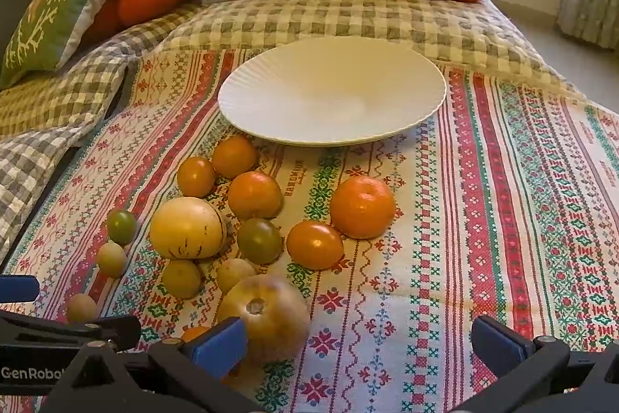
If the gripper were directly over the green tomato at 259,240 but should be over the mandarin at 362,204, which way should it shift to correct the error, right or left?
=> right
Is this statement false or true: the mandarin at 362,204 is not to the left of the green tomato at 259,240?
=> true
